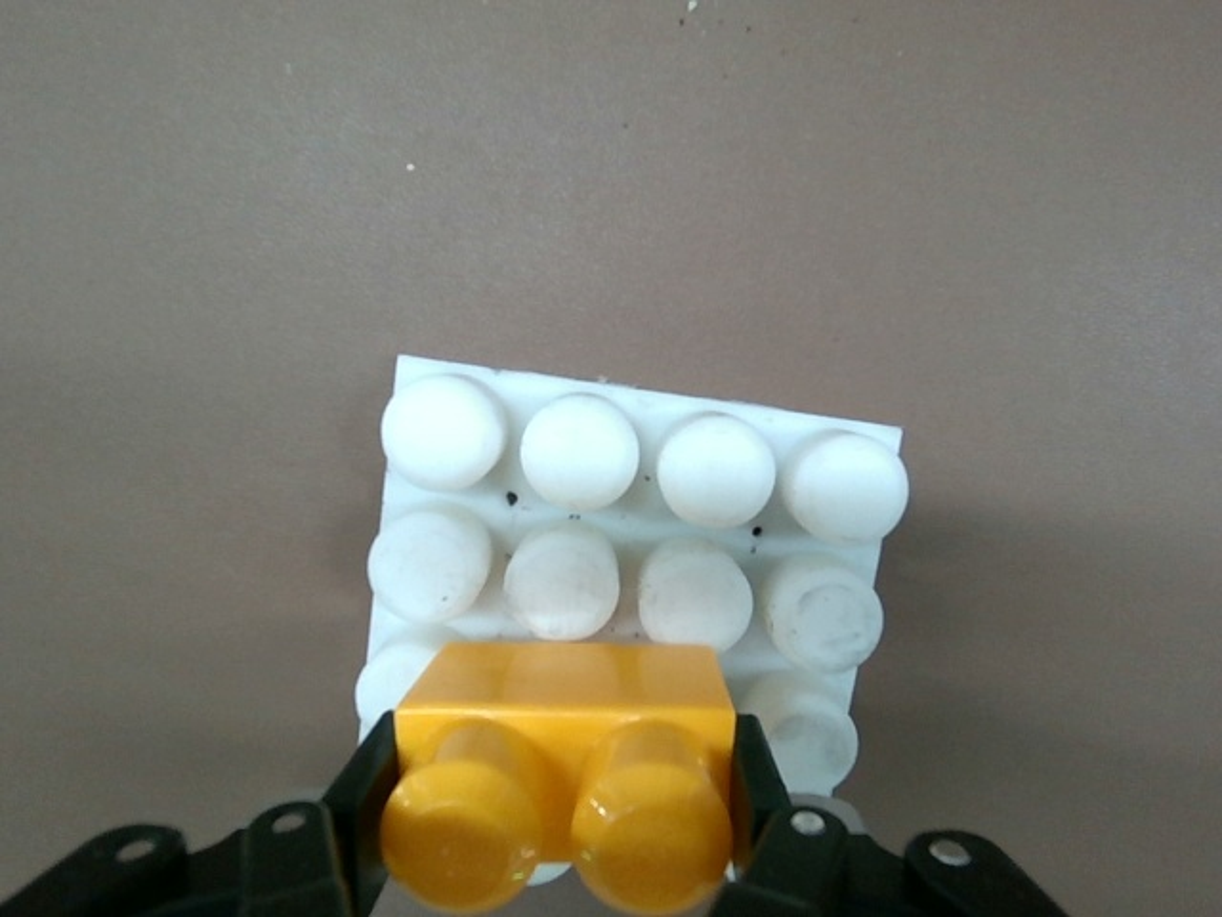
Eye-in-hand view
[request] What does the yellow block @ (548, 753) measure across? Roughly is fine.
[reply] Around 6cm, I'd say.
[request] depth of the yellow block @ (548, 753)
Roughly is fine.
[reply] Roughly 13cm.
